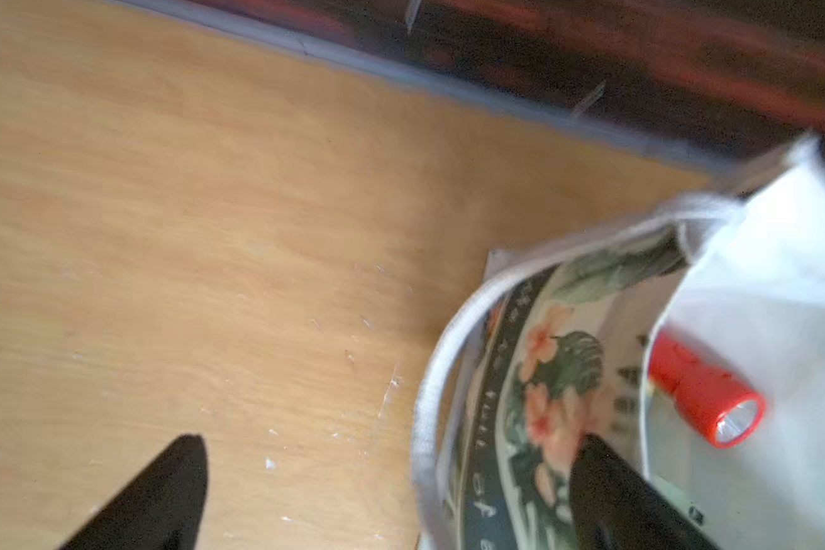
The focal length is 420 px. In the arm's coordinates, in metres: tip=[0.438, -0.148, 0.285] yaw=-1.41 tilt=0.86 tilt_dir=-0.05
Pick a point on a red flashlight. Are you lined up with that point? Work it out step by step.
Red flashlight: at (700, 397)
Spot straight below the gripper: (296, 406)
Offset right in the image ≈ 0.267 m
Offset up in the image ≈ 0.006 m
Image right, in the arm's axes = (cos(yaw), sin(yaw)) = (cos(-1.41), sin(-1.41)) = (0.160, -0.987)
Image up, in the arm's axes = (-sin(yaw), cos(yaw)) = (0.987, 0.160)
Move = offset right · image right + offset up · image up = 0.267 · (0.160, -0.987) + 0.006 · (0.987, 0.160) = (0.049, -0.263) m
Goal = tip + move = (0.438, -0.148) + (0.049, -0.263) = (0.487, -0.411) m
Distance to move = √(0.049² + (-0.263)²) = 0.268 m
Lined up (within 0.02 m)? 0.268 ≥ 0.02, so no
